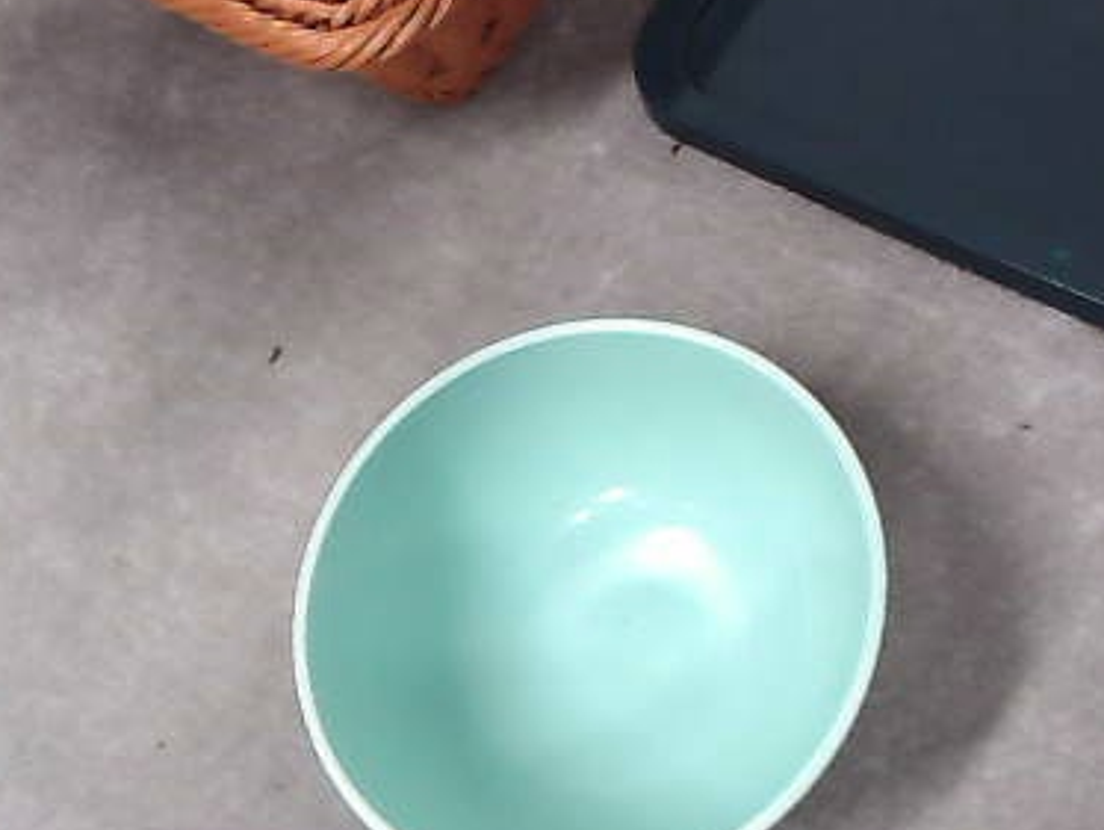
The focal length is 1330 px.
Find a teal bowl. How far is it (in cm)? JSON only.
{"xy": [594, 577], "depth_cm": 31.4}
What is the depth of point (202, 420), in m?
0.38
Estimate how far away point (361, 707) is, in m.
0.28
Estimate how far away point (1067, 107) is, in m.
0.31
